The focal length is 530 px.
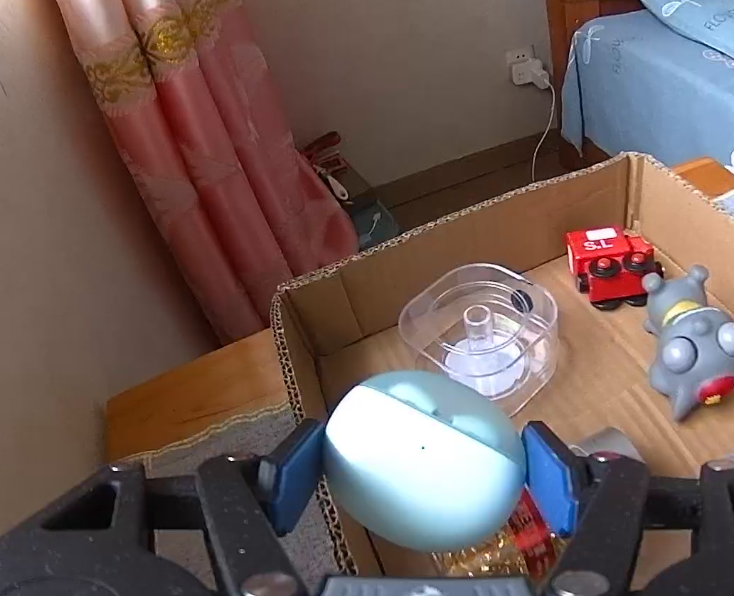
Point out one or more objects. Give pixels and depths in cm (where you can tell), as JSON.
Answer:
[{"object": "clear round container", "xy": [481, 333]}, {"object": "pale blue egg-shaped case", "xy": [421, 458], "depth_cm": 13.0}, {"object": "red toy car", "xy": [609, 269], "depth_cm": 28.1}]

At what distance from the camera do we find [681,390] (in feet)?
0.718

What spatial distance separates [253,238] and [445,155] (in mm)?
905

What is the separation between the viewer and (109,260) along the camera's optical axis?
49.5 centimetres

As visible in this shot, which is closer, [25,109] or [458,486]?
[458,486]

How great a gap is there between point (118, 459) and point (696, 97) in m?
0.980

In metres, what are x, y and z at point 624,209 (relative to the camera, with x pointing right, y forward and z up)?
(0.177, 0.335, 0.063)

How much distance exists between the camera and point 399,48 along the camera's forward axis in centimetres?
119.9

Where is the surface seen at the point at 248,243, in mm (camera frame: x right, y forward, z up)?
(-147, 643, 67)

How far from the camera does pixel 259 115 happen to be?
2.765ft

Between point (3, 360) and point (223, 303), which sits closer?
point (3, 360)

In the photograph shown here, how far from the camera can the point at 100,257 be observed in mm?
476

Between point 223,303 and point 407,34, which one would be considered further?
point 407,34

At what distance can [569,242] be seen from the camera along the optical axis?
1.029 feet

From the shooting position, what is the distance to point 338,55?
1.172 metres

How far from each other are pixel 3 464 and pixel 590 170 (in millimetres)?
395

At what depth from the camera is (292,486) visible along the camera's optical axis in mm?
112

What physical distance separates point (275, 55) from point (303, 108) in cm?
15.2
